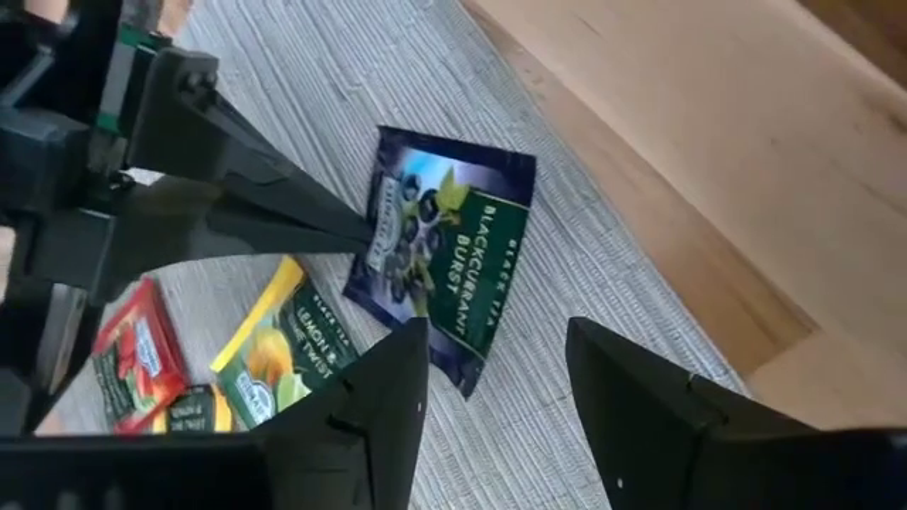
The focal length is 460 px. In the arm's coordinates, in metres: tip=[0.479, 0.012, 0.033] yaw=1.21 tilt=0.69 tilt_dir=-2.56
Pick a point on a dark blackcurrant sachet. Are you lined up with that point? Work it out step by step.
Dark blackcurrant sachet: pixel (451, 186)
Where the gripper would land, going straight down: (553, 323)
Error right in the picture: about -0.034 m
Error up in the picture: about 0.043 m
Picture right, in the arm's axes = (cos(yaw), sin(yaw)) = (cos(1.21), sin(1.21)) = (0.353, 0.936)
Picture up, in the arm's axes = (-sin(yaw), cos(yaw)) = (-0.936, 0.353)
Move = error right * picture right + error up * picture up = -0.034 * (0.353, 0.936) + 0.043 * (-0.936, 0.353) = (-0.052, -0.017) m
Target = tip + move = (0.479, 0.012) + (-0.052, -0.017) = (0.427, -0.005) m
Length of the move = sqrt((-0.052)^2 + (-0.017)^2) = 0.055 m
Lined up (within 0.02 m)? 0.055 >= 0.02, so no
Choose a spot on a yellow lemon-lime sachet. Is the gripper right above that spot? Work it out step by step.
Yellow lemon-lime sachet: pixel (288, 352)
Where the gripper would land, going straight down: (553, 323)
Error right in the picture: about -0.113 m
Error up in the picture: about -0.019 m
Picture right, in the arm's axes = (cos(yaw), sin(yaw)) = (cos(1.21), sin(1.21)) = (0.353, 0.936)
Picture up, in the arm's axes = (-sin(yaw), cos(yaw)) = (-0.936, 0.353)
Move = error right * picture right + error up * picture up = -0.113 * (0.353, 0.936) + (-0.019) * (-0.936, 0.353) = (-0.022, -0.112) m
Target = tip + move = (0.479, 0.012) + (-0.022, -0.112) = (0.457, -0.100) m
Length of the move = sqrt((-0.022)^2 + (-0.112)^2) = 0.114 m
Lined up (within 0.02 m)? 0.114 >= 0.02, so no
